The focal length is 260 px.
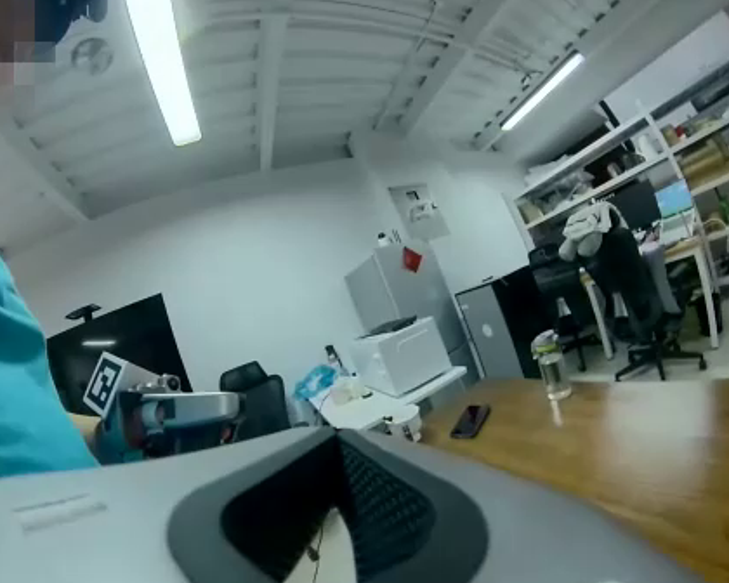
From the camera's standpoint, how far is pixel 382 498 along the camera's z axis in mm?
77

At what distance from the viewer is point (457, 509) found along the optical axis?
55mm

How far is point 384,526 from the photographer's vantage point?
0.074m

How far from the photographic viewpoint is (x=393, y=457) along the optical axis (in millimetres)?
85

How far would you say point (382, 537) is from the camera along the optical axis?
74 mm

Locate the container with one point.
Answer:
(400, 419)

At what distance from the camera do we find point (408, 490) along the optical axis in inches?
2.66
